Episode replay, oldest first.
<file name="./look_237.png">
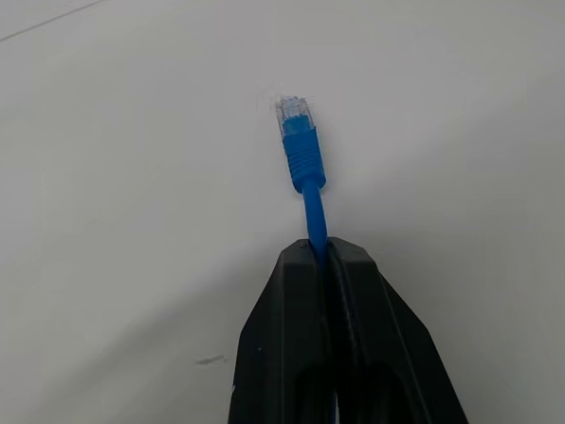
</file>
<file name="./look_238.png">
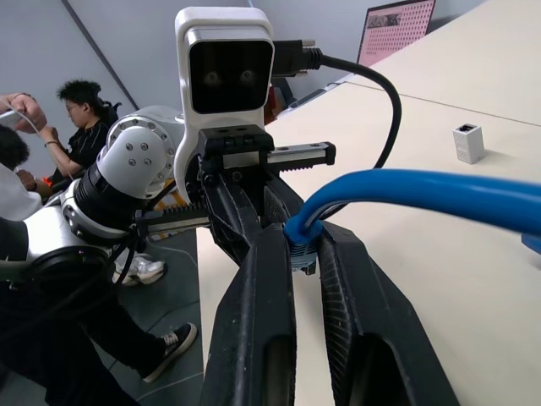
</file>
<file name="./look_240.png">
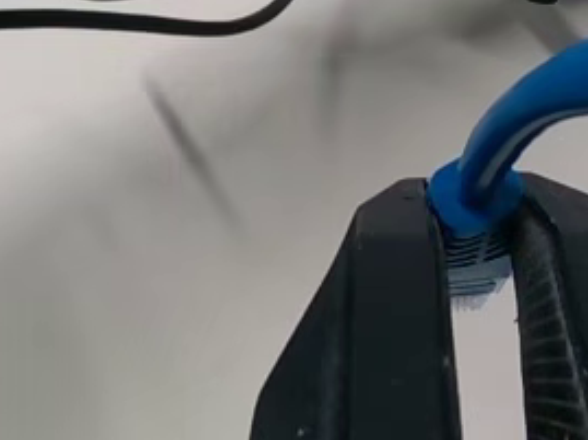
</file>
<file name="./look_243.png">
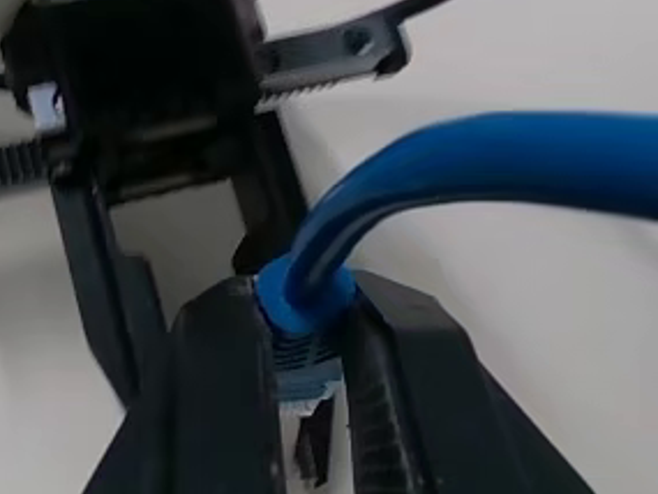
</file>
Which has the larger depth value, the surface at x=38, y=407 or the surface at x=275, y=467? surface at x=38, y=407
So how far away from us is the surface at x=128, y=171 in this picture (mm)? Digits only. 180
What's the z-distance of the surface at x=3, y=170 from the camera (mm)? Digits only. 182
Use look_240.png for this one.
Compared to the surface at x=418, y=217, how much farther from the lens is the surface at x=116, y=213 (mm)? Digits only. 235
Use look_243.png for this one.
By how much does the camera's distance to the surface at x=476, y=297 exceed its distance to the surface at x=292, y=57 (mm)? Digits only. 40
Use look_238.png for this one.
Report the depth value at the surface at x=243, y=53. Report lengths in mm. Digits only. 149
